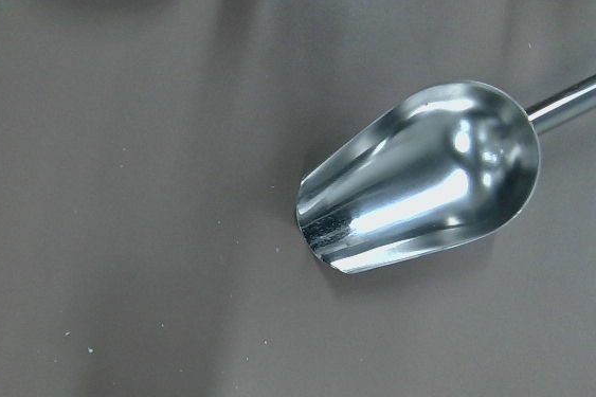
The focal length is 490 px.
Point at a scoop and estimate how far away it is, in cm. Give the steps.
Pixel: (441, 170)
Endpoints: (429, 88), (472, 239)
Span in pixels = sqrt((472 - 429)^2 + (239 - 88)^2) = 157 px
Physical span ≈ 9.6 cm
Distance from the camera = focal length * physical span / span in pixels = 490 * 9.6 / 157 = 30.0 cm
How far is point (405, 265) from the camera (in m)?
0.330
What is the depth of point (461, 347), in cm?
32.6
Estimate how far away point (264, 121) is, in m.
0.336
